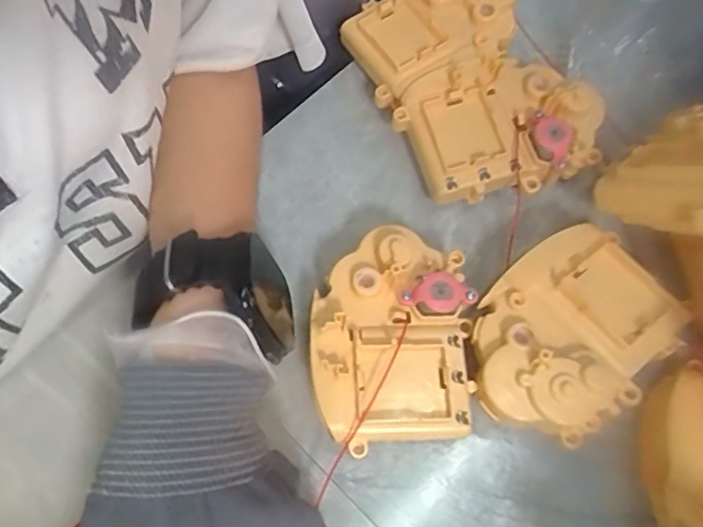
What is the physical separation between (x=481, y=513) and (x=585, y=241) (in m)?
0.13

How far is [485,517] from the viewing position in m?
0.27

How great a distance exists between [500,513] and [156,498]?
158mm

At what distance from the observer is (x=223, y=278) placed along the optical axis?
8.60 inches

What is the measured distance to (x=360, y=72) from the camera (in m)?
0.36

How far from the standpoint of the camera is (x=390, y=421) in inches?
10.10

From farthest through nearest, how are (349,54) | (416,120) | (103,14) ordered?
(349,54)
(416,120)
(103,14)

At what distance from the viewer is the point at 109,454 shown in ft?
0.64

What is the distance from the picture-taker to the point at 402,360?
0.873 ft

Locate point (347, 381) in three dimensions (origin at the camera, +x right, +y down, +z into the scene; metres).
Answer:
(-0.002, 0.051, 0.262)

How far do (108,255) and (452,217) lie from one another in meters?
0.17

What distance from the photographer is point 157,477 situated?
0.19 m

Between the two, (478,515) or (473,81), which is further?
(473,81)

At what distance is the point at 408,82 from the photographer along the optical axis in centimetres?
32.3

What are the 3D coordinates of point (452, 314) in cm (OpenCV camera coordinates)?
(4.5, 2.3, 27.6)

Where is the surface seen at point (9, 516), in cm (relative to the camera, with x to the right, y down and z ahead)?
(-15.5, 11.5, 26.6)

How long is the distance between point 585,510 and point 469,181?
0.16 m

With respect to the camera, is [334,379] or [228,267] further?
[334,379]

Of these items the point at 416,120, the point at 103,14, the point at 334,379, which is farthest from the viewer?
the point at 416,120

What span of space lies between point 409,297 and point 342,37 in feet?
0.54

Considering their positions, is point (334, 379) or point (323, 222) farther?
point (323, 222)

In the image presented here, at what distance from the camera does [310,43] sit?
0.32 meters
